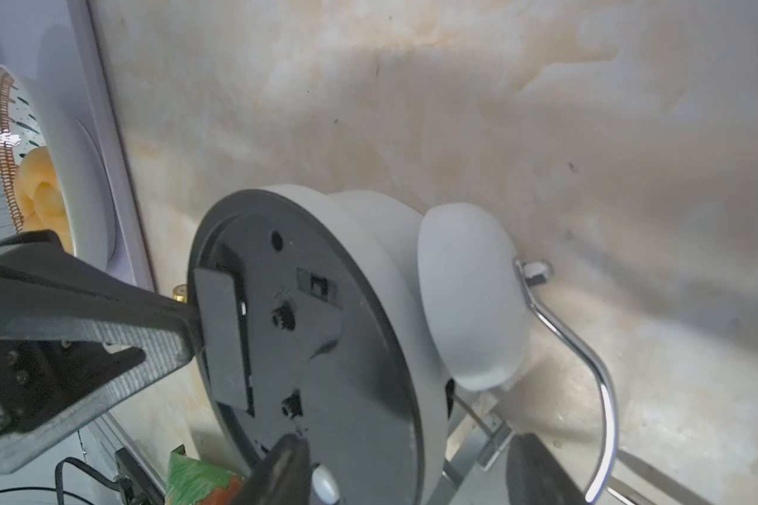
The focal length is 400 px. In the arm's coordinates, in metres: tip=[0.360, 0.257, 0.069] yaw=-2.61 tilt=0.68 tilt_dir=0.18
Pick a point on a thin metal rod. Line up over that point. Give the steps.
Thin metal rod: at (605, 390)
Where the gripper would land: (521, 333)
Offset right in the image: about 0.028 m
Offset up in the image: about -0.007 m
Image right, in the arm's axes = (cos(yaw), sin(yaw)) = (cos(-2.61), sin(-2.61)) = (-0.862, -0.507)
Image up, in the arm's axes = (-sin(yaw), cos(yaw)) = (0.507, -0.862)
Move = offset right * image right + offset up * image up = 0.028 * (-0.862, -0.507) + (-0.007) * (0.507, -0.862) = (-0.028, -0.008) m
Target = tip + move = (0.360, 0.257) + (-0.028, -0.008) = (0.332, 0.249) m
Length of the move = sqrt((-0.028)^2 + (-0.008)^2) = 0.029 m
Already lined up (within 0.02 m)? 0.029 >= 0.02, so no
